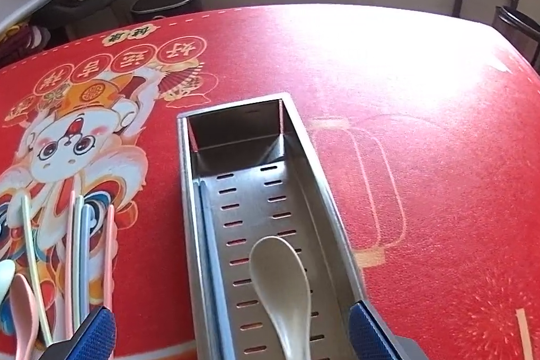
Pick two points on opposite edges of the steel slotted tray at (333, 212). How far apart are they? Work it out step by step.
True size ≈ 9.5 cm
Opposite edges: (193, 318), (362, 284)
Apparent size = √((362 − 193)² + (318 − 284)²) = 172 px
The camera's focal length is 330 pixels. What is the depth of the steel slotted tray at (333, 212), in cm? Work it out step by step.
Distance = focal length × true size ÷ apparent size = 330 × 9.5 ÷ 172 = 18.2 cm
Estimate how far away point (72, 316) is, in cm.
21.9
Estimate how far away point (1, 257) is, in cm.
26.4
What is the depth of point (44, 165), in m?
0.32
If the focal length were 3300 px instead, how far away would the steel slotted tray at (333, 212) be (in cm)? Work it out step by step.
Distance = focal length × true size ÷ apparent size = 3300 × 9.5 ÷ 172 = 182.3 cm
